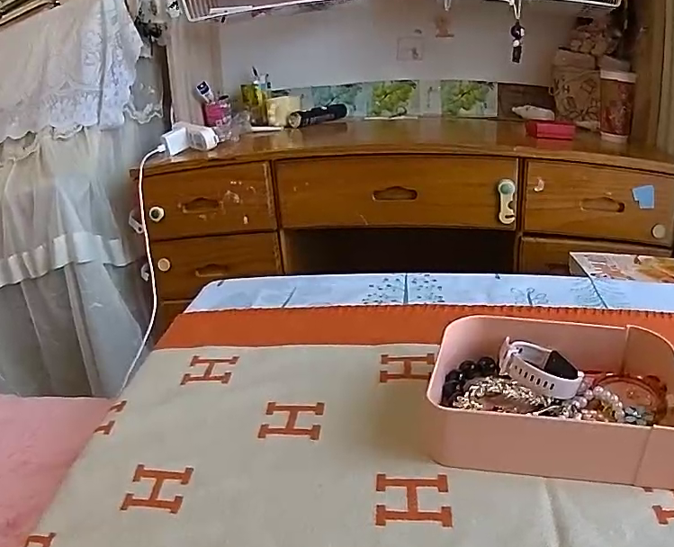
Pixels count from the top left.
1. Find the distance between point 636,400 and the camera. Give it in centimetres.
37.2 cm or so.
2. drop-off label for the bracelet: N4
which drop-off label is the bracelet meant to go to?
N4
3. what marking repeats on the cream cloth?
orange letter H
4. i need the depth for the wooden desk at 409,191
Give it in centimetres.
The wooden desk at 409,191 sits about 111.2 cm away.
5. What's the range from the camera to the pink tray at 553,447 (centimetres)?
The pink tray at 553,447 sits about 30.5 cm away.
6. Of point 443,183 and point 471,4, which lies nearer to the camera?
Point 443,183 is closer.
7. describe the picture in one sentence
A bedroom-like space with a wooden desk at the back and, in front, a cream and orange cloth-covered surface holding an open pink box of bracelets, beads and a pale watch-like band.
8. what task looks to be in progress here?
Probably sorting or picking jewelry and a watch from an open box, though no action is visible yet.
